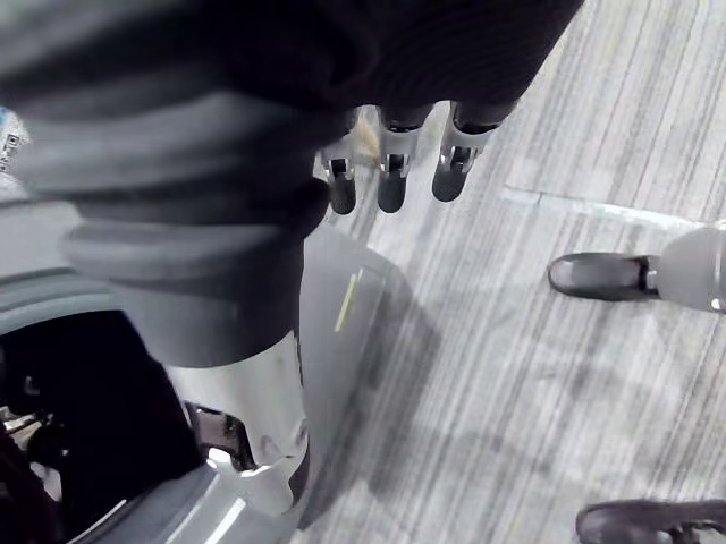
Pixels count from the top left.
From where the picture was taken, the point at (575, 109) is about 56 centimetres away.
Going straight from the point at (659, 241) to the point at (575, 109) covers 25 centimetres.
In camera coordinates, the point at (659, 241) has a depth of 49 centimetres.
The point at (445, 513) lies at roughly 56 centimetres from the camera.
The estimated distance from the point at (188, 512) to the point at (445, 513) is 39 centimetres.
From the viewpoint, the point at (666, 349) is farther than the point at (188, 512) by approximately 9 centimetres.
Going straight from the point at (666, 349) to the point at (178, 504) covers 66 centimetres.
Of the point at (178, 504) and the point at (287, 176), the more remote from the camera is the point at (178, 504).
